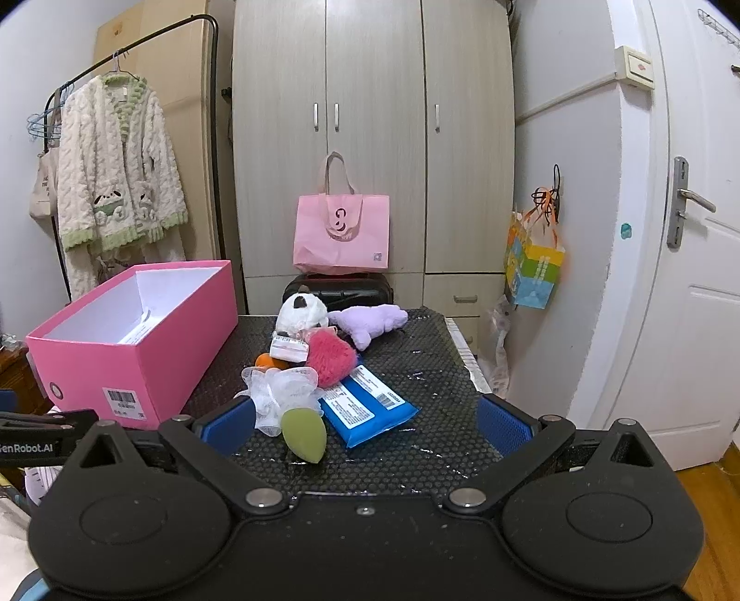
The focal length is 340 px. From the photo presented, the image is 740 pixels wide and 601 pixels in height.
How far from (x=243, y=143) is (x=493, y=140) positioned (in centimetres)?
92.2

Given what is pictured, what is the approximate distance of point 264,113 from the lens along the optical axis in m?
1.037

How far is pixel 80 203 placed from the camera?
742mm

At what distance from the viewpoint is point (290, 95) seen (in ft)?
3.321

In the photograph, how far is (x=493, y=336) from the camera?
4.247 ft

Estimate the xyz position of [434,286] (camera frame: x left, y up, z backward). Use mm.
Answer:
(-272, 135, -1334)

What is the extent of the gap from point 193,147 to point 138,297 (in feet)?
3.147

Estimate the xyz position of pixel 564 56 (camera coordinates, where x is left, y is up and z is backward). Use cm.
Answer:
(-57.9, 76.9, -64.7)

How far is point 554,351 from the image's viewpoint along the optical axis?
911mm

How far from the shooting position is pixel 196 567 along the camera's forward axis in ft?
0.119

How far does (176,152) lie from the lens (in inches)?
45.76

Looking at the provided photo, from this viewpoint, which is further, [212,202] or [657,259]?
[212,202]

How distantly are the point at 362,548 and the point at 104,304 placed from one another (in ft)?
1.884

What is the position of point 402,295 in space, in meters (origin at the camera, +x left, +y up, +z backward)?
(-0.146, 0.102, -1.343)

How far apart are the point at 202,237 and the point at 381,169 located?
0.799m

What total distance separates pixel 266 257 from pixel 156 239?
450 millimetres

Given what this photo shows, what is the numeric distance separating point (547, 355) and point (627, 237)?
46.9 cm

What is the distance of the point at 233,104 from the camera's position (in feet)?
3.321

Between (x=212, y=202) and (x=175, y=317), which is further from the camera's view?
(x=212, y=202)

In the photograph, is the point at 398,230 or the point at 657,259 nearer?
the point at 657,259

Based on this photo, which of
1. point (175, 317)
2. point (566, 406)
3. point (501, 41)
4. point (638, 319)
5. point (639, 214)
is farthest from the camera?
point (501, 41)

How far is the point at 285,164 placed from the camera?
1.120m

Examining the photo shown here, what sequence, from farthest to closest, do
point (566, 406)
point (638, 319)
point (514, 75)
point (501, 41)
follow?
1. point (514, 75)
2. point (501, 41)
3. point (566, 406)
4. point (638, 319)
